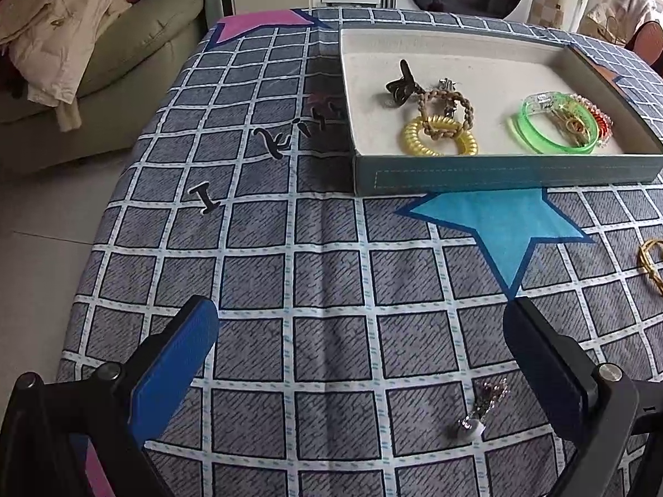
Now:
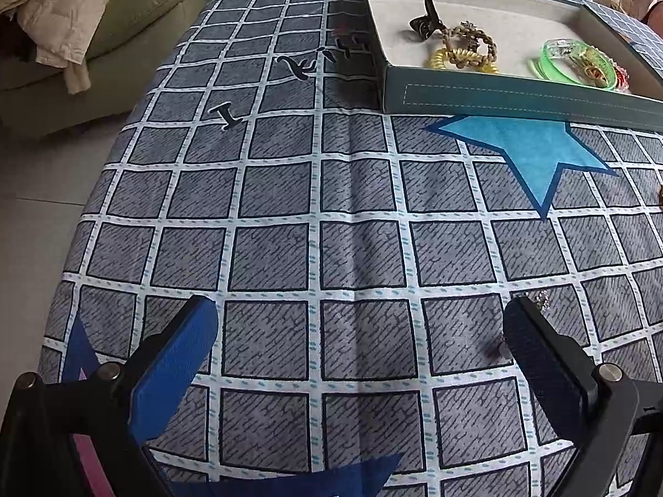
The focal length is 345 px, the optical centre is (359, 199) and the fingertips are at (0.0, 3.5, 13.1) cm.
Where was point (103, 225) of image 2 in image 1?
[97, 308]
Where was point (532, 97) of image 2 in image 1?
[507, 171]
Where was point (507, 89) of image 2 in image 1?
[481, 167]
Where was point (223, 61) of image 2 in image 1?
[202, 132]
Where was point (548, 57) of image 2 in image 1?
[527, 114]
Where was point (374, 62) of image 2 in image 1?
[348, 135]
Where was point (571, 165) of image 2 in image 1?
[545, 239]
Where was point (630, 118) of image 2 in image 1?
[612, 175]
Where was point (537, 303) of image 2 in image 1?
[497, 388]
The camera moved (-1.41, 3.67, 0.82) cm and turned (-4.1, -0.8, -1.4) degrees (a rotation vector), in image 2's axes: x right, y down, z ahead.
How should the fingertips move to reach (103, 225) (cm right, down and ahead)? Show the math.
Match in image 1: (97, 308)
Lens distortion: too large to triangulate
Depth by eye ≈ 15.8 cm
Right of the camera ≈ -14.7 cm
Down from the camera ≈ 1.5 cm
From the fingertips = (right, down, depth) - fingertips = (-14.7, 1.5, 15.8) - (0.0, 3.5, 13.1) = (-14.7, -2.0, 2.7) cm
If I closed now, would that point be between the fingertips? no
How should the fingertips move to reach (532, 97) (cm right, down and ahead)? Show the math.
Match in image 1: (507, 171)
Lens distortion: too large to triangulate
Depth by eye ≈ 20.2 cm
Right of the camera ≈ 11.5 cm
Down from the camera ≈ -6.8 cm
From the fingertips = (right, down, depth) - fingertips = (11.5, -6.8, 20.2) - (0.0, 3.5, 13.1) = (11.5, -10.3, 7.1) cm
If I closed now, would that point be between the fingertips? no
